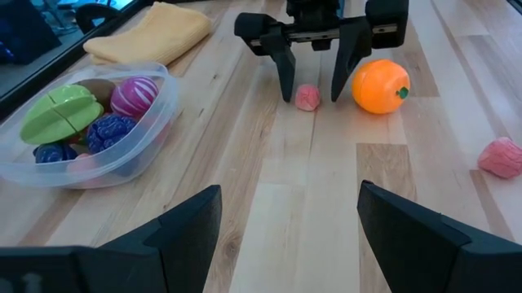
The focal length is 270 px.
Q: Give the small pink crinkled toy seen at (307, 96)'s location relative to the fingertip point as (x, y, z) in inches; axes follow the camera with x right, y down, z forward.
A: [1.5, -3.1, 7.4]
